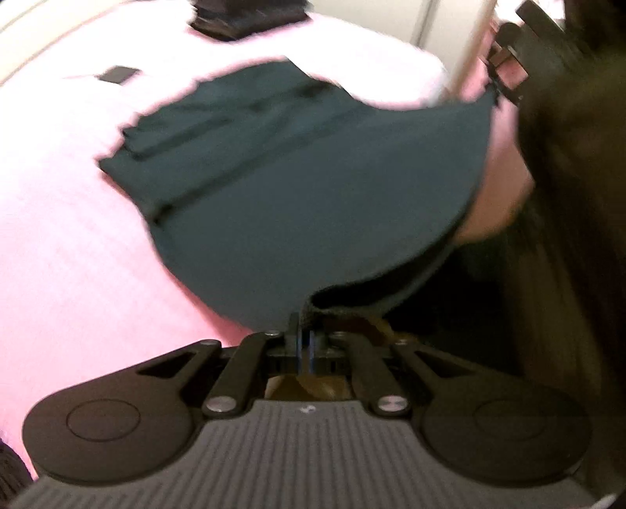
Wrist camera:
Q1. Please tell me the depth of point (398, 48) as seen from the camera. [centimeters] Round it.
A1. Around 71 centimeters.

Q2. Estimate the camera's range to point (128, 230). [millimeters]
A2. Around 371 millimeters.

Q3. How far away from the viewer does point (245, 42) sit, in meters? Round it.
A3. Around 0.65 meters.

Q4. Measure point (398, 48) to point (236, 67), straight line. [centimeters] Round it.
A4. Around 51 centimeters.

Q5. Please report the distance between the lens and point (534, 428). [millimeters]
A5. Around 42 millimeters.

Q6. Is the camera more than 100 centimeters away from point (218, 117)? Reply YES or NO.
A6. NO.

